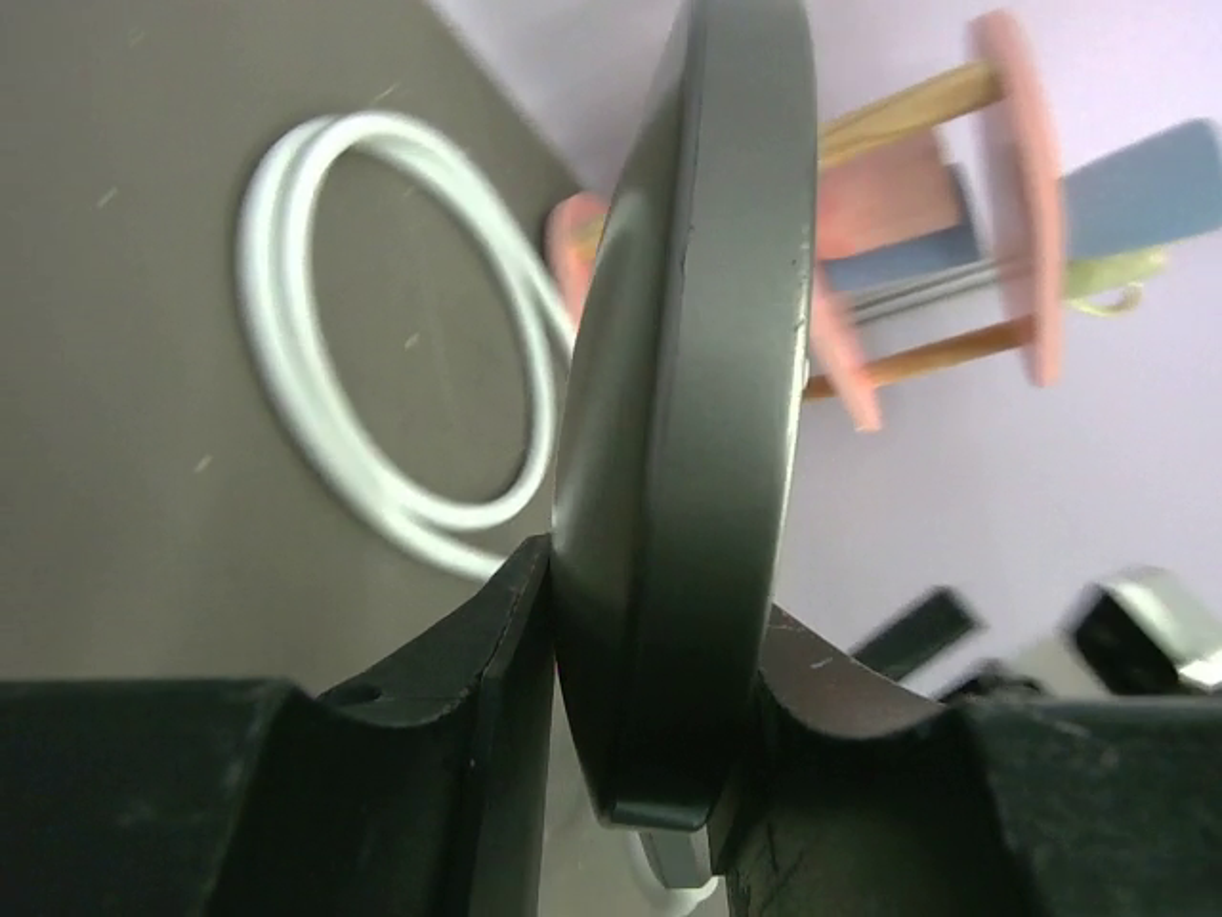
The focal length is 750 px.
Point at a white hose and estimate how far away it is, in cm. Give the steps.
Position in the image: (413, 516)
Edge pixels: (282, 138), (521, 509)
Size in pixels = sqrt((521 - 282)^2 + (509 - 138)^2) = 441 px
True size: about 23.6 cm
Depth = focal length * true size / size in pixels = 750 * 23.6 / 441 = 40.1 cm
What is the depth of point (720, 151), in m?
0.07
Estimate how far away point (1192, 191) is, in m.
0.49
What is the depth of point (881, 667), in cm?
28.8
